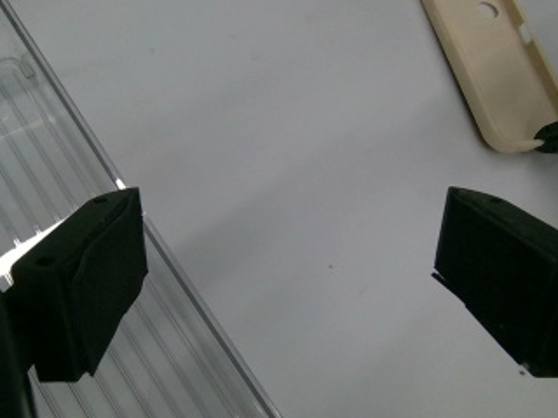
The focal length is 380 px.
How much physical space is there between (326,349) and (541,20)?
1.128ft

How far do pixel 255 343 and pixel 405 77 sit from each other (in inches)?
8.25

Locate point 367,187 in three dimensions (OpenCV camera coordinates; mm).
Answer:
(54, -14, 236)

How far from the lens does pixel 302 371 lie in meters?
0.19

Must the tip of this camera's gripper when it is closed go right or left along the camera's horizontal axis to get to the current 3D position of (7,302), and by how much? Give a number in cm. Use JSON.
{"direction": "left", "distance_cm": 5.4}

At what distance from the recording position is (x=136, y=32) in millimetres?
230

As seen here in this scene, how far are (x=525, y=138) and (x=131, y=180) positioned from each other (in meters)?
0.28

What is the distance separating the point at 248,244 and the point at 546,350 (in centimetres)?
14.9

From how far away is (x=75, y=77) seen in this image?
21.0 cm

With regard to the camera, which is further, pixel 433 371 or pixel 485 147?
pixel 485 147

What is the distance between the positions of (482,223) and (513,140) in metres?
0.23

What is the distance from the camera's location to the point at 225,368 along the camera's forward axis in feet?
0.60

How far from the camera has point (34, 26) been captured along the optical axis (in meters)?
0.21

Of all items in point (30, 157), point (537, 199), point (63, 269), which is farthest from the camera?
point (537, 199)

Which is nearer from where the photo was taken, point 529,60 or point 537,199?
point 537,199

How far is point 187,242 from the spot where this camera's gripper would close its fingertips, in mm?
103

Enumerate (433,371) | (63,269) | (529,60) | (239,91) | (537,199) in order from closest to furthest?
(63,269) < (433,371) < (239,91) < (537,199) < (529,60)

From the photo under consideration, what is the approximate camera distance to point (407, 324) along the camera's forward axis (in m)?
0.21

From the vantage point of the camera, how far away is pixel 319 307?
205mm

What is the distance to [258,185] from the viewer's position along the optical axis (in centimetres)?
21.8

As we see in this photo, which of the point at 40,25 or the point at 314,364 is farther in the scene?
the point at 40,25

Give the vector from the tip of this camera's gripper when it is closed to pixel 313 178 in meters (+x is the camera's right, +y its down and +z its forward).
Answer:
(0.014, -0.020, 0.117)

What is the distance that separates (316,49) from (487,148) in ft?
0.46

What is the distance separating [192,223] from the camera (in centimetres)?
20.1

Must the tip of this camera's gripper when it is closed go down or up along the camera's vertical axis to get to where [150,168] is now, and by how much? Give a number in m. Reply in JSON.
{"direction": "up", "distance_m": 0.024}

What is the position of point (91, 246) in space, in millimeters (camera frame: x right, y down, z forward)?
(-36, 7, 72)

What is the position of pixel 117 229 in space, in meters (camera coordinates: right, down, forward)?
(-0.036, 0.004, 0.083)
